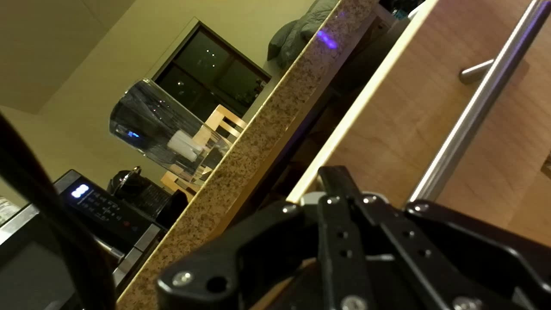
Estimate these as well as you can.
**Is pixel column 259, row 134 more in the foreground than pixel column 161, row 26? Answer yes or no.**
yes

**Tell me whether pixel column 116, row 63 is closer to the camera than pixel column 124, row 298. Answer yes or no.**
no

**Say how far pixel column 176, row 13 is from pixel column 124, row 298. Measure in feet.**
16.6ft

